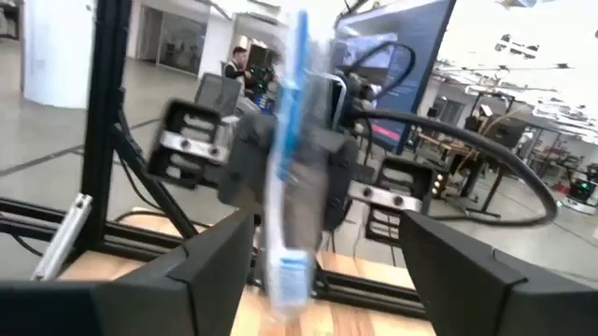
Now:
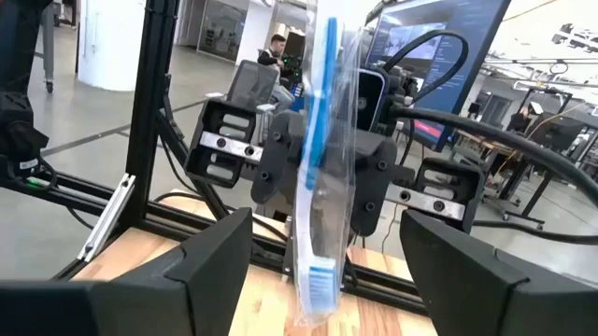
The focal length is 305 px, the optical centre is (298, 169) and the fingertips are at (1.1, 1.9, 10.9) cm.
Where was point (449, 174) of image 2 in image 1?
[407, 171]
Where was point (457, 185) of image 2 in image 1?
[413, 181]
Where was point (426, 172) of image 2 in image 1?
[386, 170]
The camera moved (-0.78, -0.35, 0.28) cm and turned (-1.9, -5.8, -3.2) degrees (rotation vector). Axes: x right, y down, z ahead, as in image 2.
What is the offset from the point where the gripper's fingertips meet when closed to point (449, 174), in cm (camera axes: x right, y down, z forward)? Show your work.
In image 1: (407, 171)
Lens distortion: small, but the shift is too small to rely on once the turn is undone
Depth: about 19.2 cm
Right of the camera = (x - centre x) * depth / focal length = (449 - 298) * 19.2 / 305 = 9.5 cm
Down from the camera = (y - centre y) * depth / focal length = (174 - 169) * 19.2 / 305 = 0.3 cm
Offset = (right, down, depth) - fingertips = (9.5, 0.3, 19.2) - (1.1, 1.9, 10.9) = (8.4, -1.6, 8.3) cm
Between the fingers? no
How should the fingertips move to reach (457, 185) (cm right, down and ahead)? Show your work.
In image 1: (413, 181)
Lens distortion: small
Corrected for the turn = (413, 181) rotated by (1.9, 5.8, 3.2) degrees = (449, 179)
Shift in x = 449 - 457 = -8 px, too small to triangulate
Depth: about 18.9 cm
Right of the camera = (x - centre x) * depth / focal length = (457 - 298) * 18.9 / 305 = 9.9 cm
Down from the camera = (y - centre y) * depth / focal length = (185 - 169) * 18.9 / 305 = 1.0 cm
Offset = (right, down, depth) - fingertips = (9.9, 1.0, 18.9) - (1.1, 1.9, 10.9) = (8.8, -0.9, 8.0) cm
Between the fingers? no
